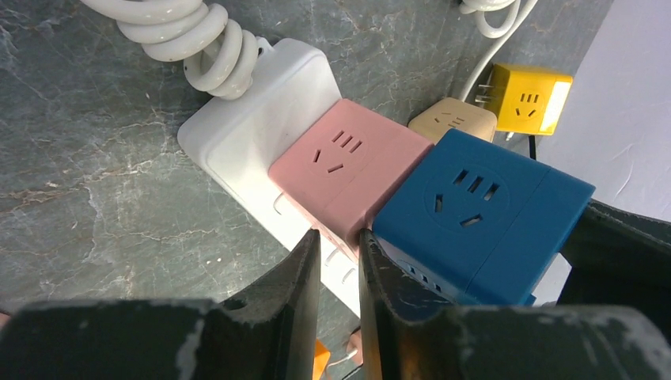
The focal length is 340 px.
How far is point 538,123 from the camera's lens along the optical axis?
34.1 centimetres

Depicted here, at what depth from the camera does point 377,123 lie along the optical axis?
0.16 metres

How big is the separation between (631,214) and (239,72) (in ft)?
0.56

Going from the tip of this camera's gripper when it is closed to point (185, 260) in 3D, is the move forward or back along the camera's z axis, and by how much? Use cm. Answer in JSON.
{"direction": "forward", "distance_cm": 5.0}

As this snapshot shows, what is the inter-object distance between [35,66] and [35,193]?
0.161 ft

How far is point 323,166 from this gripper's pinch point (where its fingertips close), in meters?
0.03

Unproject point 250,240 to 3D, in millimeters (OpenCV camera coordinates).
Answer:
(-61, 33, 230)

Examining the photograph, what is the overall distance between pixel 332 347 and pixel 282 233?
280 mm

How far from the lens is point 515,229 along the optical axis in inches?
4.60

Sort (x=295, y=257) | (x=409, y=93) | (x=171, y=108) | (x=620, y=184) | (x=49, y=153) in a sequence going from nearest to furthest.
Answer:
(x=295, y=257) < (x=49, y=153) < (x=171, y=108) < (x=409, y=93) < (x=620, y=184)

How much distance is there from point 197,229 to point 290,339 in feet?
0.51

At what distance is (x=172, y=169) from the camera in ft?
0.55

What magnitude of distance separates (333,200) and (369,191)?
0.054 ft

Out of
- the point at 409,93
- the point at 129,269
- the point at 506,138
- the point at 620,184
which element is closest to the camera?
the point at 129,269

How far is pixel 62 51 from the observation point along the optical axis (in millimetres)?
119

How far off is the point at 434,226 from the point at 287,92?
8.9cm

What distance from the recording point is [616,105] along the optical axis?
64.3 cm

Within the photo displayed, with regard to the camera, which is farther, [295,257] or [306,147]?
[306,147]

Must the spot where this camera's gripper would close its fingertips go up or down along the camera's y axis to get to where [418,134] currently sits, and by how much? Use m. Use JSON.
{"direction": "up", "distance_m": 0.044}

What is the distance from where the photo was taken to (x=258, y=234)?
0.23 metres

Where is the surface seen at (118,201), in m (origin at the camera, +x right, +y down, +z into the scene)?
(-0.103, 0.005, 0.157)

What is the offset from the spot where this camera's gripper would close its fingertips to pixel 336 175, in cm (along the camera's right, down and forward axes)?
(0.0, -2.6, 0.6)

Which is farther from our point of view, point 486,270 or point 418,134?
point 418,134

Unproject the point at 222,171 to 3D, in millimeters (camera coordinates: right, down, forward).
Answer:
(-53, -9, 154)

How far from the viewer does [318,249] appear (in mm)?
121

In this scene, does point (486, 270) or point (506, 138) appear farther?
point (506, 138)

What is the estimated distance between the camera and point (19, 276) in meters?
0.14
